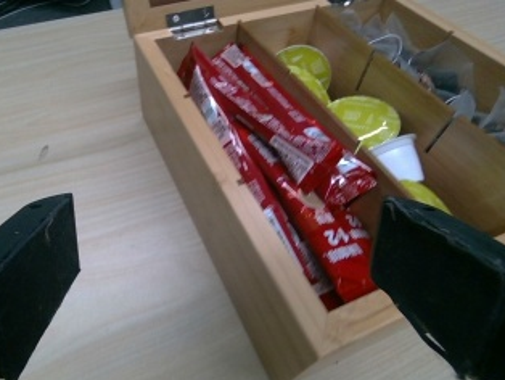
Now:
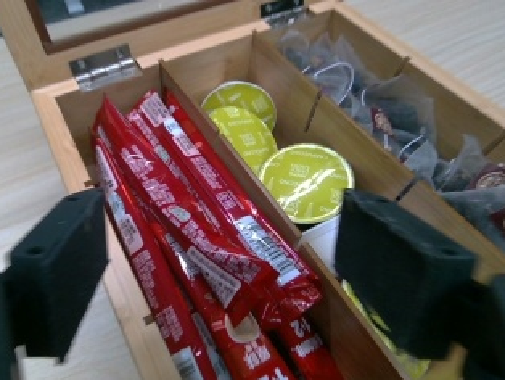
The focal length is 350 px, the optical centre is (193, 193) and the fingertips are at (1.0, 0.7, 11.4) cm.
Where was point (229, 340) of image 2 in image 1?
[302, 205]
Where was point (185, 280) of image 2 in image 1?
[264, 166]
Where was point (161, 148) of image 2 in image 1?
[241, 82]
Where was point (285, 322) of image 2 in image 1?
[344, 202]
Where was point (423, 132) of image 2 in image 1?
[463, 90]
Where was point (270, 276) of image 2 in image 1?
[339, 156]
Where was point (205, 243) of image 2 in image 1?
[286, 132]
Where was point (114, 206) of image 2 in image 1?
[208, 112]
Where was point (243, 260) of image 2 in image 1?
[317, 143]
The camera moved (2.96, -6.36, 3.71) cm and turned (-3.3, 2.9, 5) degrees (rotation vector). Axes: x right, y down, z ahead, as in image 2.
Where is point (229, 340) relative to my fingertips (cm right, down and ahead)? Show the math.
Match in image 1: (302, 205)
Lens distortion: small
Corrected for the turn = (302, 205) rotated by (3.3, -2.9, -5) degrees = (283, 176)
Parallax in y = 176 − 340 = -164 px
Pixels from centre = 176 − 193 = -17 px
Depth = (focal length × move down − pixels from centre × move ahead) / parallax = (350 × (-6.36) − (-17) × 3.71) / (-164) = (-2226 − (-63.07)) / (-164) = -2162.93 / (-164) = 13.2 cm
Right of the camera = (x − centre x) × depth / focal length = (229 − 193) × 13.2 / 350 = 1.4 cm
Down from the camera = (y − centre y) × depth / focal length = (340 − 193) × 13.2 / 350 = 5.5 cm
Offset = (right, down, depth) − fingertips = (1.4, 5.5, 13.2) − (1.0, 0.7, 11.4) = (0.4, 4.8, 1.8) cm
Between the fingers? no
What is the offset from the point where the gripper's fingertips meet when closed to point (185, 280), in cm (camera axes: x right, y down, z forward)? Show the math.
Match in image 1: (264, 166)
Lens distortion: small
Corrected for the turn = (264, 166) rotated by (3.3, -2.9, -5) degrees = (243, 141)
Parallax in y = 141 − 280 = -139 px
Pixels from centre = 141 − 193 = -52 px
Depth = (focal length × move down − pixels from centre × move ahead) / parallax = (350 × (-6.36) − (-52) × 3.71) / (-139) = (-2226 − (-192.92)) / (-139) = -2033.08 / (-139) = 14.6 cm
Right of the camera = (x − centre x) × depth / focal length = (185 − 193) × 14.6 / 350 = -0.3 cm
Down from the camera = (y − centre y) × depth / focal length = (280 − 193) × 14.6 / 350 = 3.6 cm
Offset = (right, down, depth) − fingertips = (-0.3, 3.6, 14.6) − (1.0, 0.7, 11.4) = (-1.3, 2.9, 3.2) cm
Between the fingers? no
